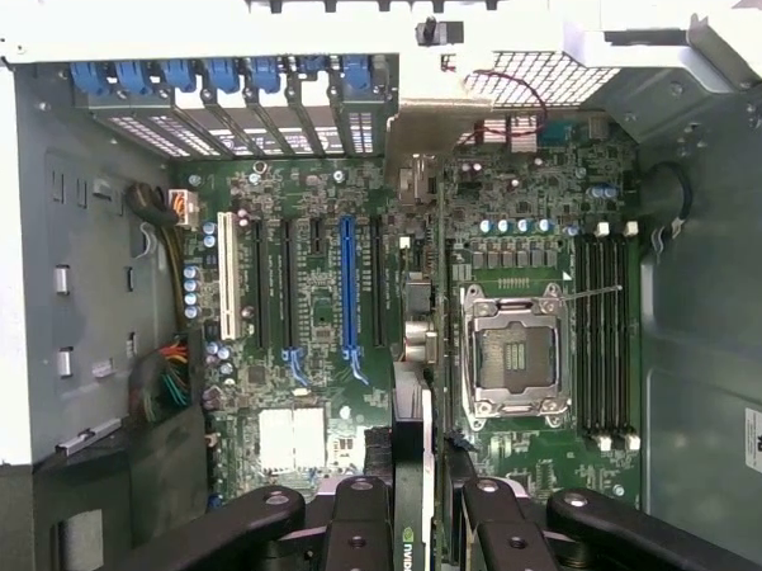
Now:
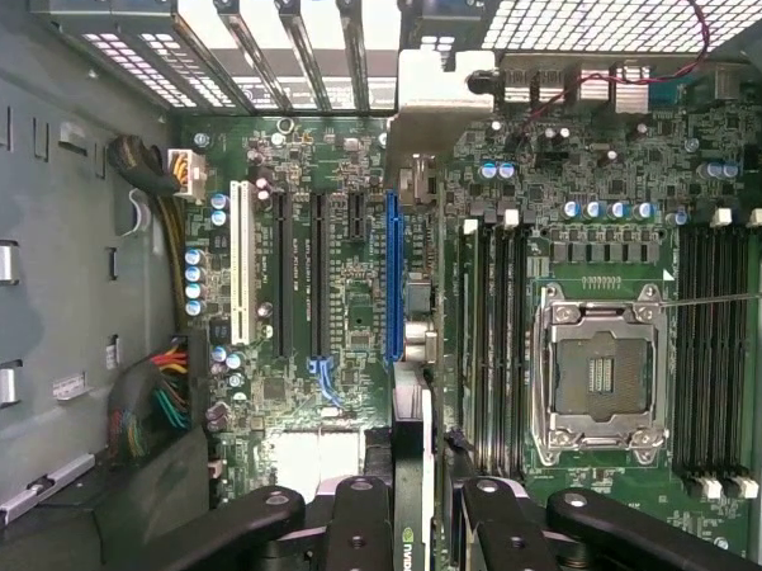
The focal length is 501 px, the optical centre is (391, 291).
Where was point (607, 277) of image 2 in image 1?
[518, 278]
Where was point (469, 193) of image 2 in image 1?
[406, 216]
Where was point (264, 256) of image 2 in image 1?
[245, 270]
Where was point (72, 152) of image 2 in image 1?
[102, 200]
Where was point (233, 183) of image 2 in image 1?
[220, 214]
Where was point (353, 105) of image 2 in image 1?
[311, 150]
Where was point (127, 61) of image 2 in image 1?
[139, 131]
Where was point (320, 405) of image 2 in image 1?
[293, 386]
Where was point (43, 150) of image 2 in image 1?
[83, 200]
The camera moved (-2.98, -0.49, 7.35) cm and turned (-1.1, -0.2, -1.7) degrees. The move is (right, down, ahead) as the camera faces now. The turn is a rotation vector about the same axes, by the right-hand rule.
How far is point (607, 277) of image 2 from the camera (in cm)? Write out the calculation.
Same point in image 1: (518, 278)
Lens distortion: small
With the camera's turn undone = (518, 278) rotated by (1.1, 0.2, 1.7) degrees = (520, 272)
Disparity in x = 520 − 607 = -87 px
Pixels from centre = 520 − 391 = 129 px
Depth = (focal length × move right − pixels from centre × move ahead) / disparity = (501 × (-2.98) − 129 × 7.35) / (-87) = (-1492.98 − 948.15) / (-87) = -2441.13 / (-87) = 28.1 cm
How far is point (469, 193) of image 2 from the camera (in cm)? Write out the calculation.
Same point in image 1: (406, 216)
Lens distortion: small
With the camera's turn undone = (406, 216) rotated by (1.1, 0.2, 1.7) degrees = (410, 207)
Disparity in x = 410 − 469 = -59 px
Pixels from centre = 410 − 391 = 19 px
Depth = (focal length × move right − pixels from centre × move ahead) / disparity = (501 × (-2.98) − 19 × 7.35) / (-59) = (-1492.98 − 139.65) / (-59) = -1632.63 / (-59) = 27.7 cm
